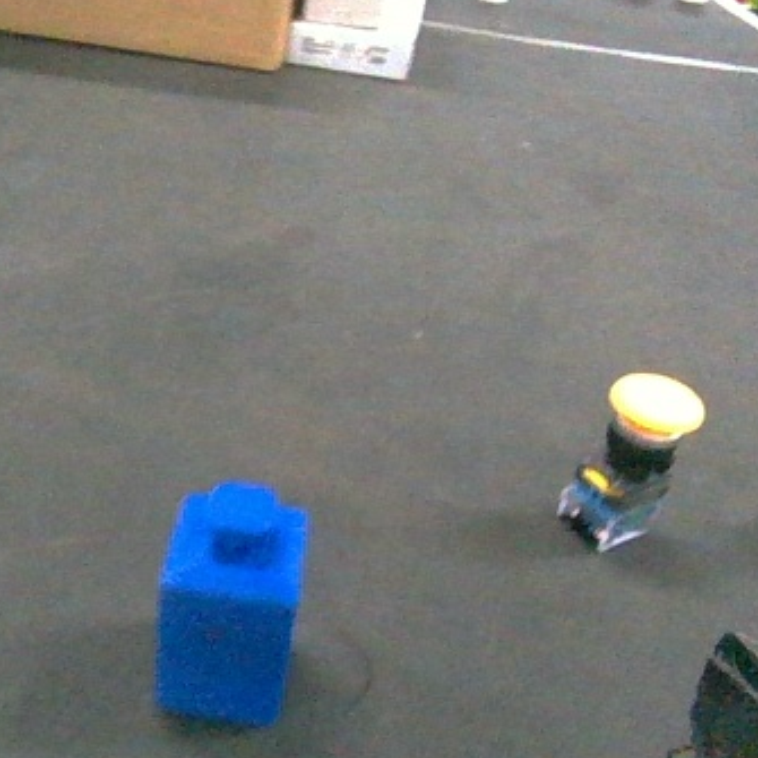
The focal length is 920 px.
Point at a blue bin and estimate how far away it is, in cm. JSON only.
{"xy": [234, 564], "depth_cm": 30.8}
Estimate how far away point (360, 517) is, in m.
0.443
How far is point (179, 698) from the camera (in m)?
0.337
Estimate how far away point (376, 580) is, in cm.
41.0
